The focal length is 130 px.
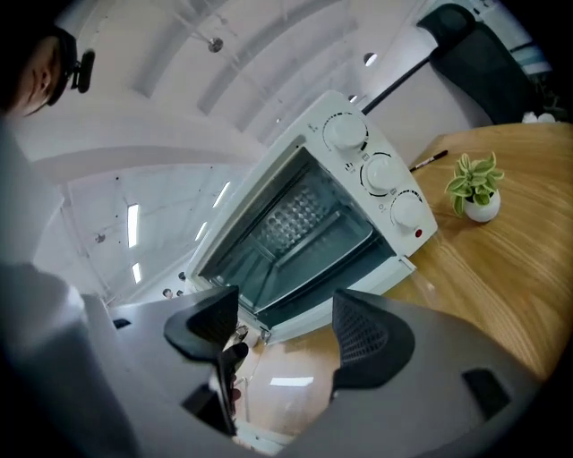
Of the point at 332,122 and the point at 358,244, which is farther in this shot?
the point at 358,244

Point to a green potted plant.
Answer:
(473, 187)

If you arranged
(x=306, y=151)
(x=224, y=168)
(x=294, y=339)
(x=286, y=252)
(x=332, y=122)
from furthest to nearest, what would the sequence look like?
(x=224, y=168), (x=286, y=252), (x=294, y=339), (x=306, y=151), (x=332, y=122)

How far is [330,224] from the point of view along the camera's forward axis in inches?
14.62

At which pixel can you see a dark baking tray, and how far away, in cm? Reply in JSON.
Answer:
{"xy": [309, 241], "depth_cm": 40.4}

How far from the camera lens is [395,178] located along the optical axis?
0.418 feet

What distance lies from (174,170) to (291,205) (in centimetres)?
391.3

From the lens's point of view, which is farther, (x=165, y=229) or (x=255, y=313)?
(x=165, y=229)

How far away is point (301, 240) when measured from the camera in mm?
442

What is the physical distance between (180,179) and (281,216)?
4.168 metres

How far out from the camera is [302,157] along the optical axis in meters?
0.168

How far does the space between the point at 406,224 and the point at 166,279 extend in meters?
6.258

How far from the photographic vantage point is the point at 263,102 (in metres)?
3.062

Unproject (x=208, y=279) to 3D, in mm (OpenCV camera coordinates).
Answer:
(-172, 125, 263)

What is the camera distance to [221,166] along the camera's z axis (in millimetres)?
4242

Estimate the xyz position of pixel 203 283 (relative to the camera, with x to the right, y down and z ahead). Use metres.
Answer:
(-0.178, 0.130, 0.254)

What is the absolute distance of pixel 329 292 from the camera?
0.785 feet

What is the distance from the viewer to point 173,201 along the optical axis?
11.326 feet

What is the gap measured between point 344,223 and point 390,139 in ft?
1.167
